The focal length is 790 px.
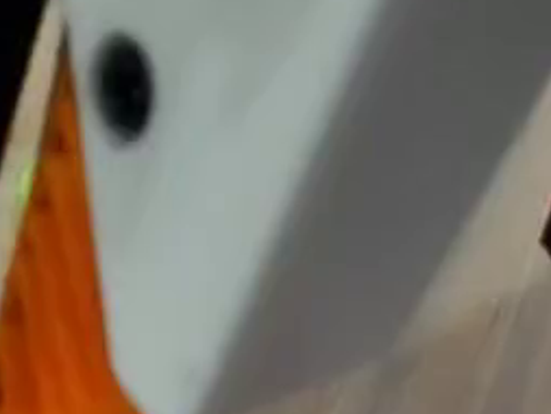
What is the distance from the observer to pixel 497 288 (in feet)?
1.39

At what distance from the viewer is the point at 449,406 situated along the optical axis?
36.2 cm

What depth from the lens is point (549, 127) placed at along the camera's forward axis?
554mm

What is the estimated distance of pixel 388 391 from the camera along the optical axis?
0.36 metres

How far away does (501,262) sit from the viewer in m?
0.44

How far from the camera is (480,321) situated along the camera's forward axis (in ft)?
1.33

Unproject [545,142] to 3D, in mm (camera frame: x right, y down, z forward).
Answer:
(174, -42, 539)

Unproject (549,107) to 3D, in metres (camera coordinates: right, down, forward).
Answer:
(0.189, -0.069, 0.575)

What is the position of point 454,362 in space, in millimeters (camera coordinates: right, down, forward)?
(81, 71, 381)

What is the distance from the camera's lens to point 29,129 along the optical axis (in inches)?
18.98

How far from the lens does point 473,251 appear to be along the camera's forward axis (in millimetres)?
444

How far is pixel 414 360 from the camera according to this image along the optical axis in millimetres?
379
